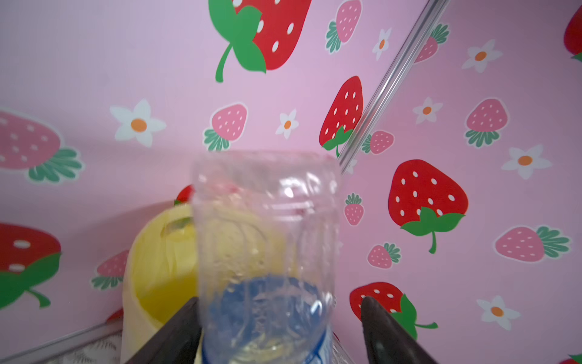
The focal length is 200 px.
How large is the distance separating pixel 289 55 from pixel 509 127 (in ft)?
1.542

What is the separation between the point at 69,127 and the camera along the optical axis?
243 mm

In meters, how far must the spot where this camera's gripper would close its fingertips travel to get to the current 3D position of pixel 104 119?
0.310

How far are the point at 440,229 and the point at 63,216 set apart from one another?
73.3cm

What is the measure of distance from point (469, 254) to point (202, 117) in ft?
2.046

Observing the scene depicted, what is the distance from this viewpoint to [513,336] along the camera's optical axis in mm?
418

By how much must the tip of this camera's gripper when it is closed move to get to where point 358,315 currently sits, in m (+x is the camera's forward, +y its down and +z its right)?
(0.547, 0.313, 0.241)

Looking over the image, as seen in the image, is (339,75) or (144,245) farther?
(339,75)

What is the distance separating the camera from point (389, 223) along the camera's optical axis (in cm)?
58.1

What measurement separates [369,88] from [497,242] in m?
0.444

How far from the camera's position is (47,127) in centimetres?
23.1

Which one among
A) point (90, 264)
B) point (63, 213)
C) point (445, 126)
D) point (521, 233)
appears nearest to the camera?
point (63, 213)

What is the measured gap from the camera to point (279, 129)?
0.446 m

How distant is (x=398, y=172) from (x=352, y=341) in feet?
1.693

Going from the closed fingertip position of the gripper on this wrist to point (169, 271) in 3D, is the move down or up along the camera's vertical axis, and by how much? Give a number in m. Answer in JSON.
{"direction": "down", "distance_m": 0.098}

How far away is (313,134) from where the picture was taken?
525 millimetres

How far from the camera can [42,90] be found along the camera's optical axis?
0.215 m

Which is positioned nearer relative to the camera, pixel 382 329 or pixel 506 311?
pixel 382 329

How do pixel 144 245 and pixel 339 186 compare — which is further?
pixel 339 186

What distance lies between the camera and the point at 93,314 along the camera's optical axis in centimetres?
40.6

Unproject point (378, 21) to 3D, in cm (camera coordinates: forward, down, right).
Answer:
(44.3, -34.6, 21.0)

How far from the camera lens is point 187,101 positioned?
0.998 ft

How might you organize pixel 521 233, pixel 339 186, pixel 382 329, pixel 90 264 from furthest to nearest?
pixel 339 186
pixel 521 233
pixel 90 264
pixel 382 329

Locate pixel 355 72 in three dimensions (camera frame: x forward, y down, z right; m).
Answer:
(0.489, -0.266, 0.174)

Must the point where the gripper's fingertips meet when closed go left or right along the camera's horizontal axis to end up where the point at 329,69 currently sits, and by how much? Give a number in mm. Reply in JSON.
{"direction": "right", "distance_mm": 102}

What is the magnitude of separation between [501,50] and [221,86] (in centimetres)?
57.9

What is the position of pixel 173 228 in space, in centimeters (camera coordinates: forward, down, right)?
(36.1, 6.2, -19.4)
